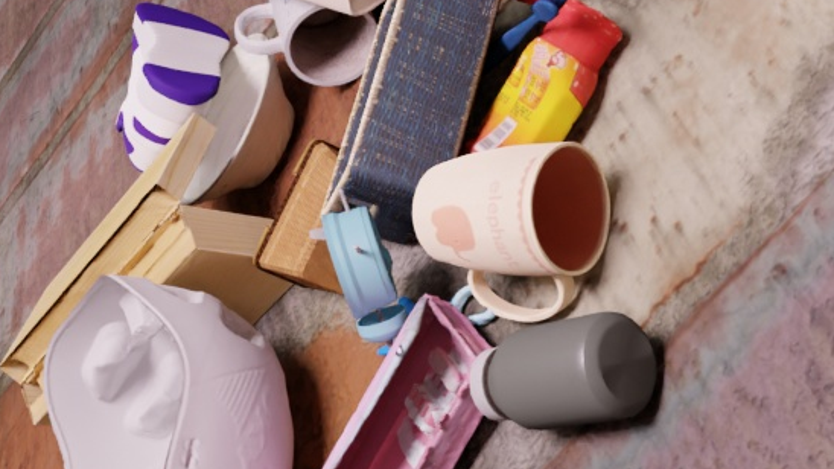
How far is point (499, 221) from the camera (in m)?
0.83
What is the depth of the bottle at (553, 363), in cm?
79.9
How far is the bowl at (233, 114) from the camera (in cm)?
128.0
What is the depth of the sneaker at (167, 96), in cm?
130.5
